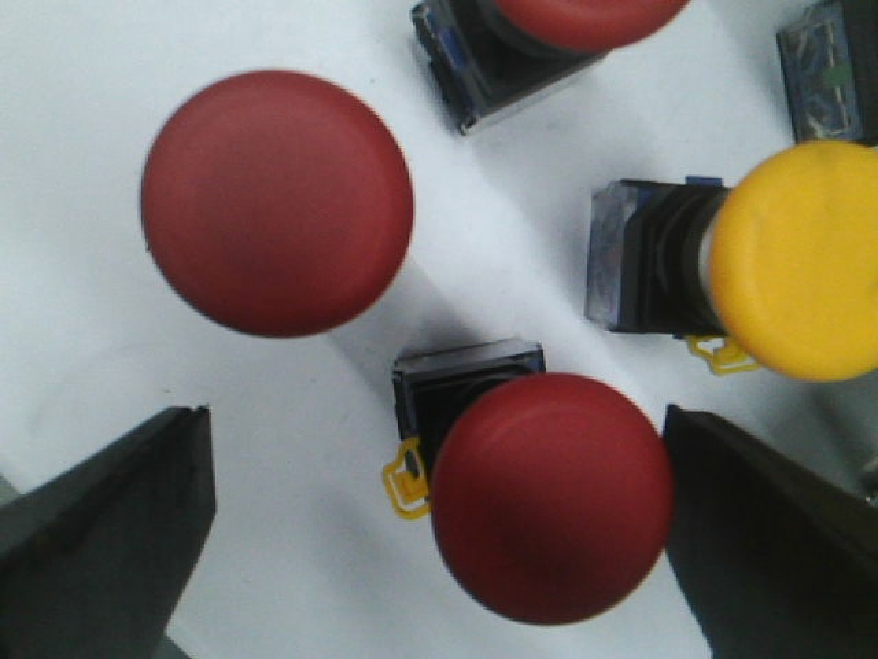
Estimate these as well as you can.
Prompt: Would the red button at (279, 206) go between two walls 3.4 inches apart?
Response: yes

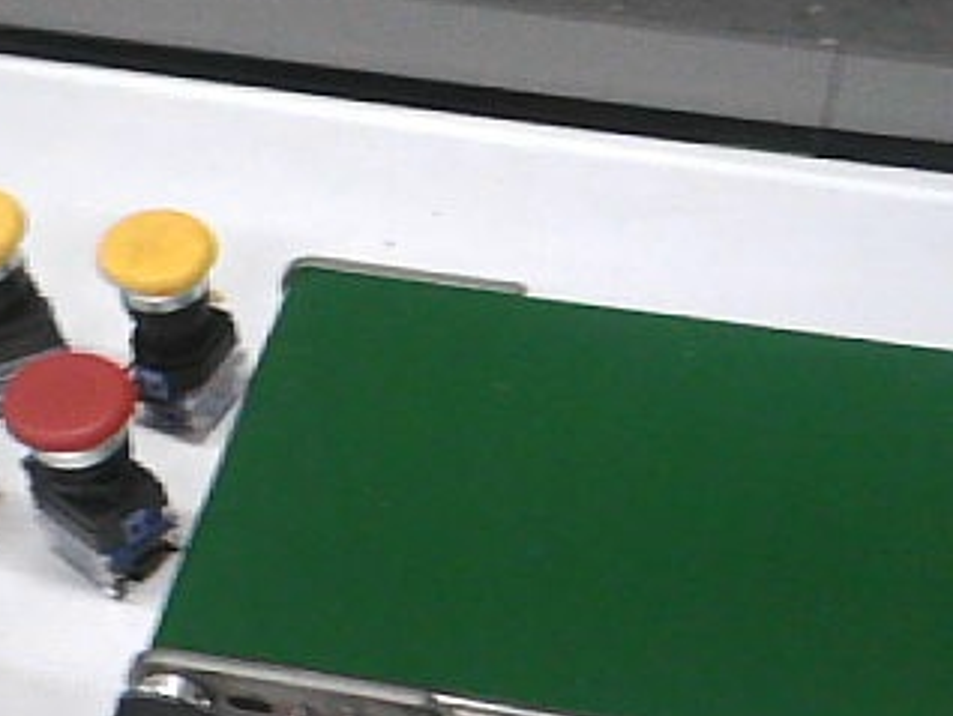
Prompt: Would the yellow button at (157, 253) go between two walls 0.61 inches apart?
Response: no

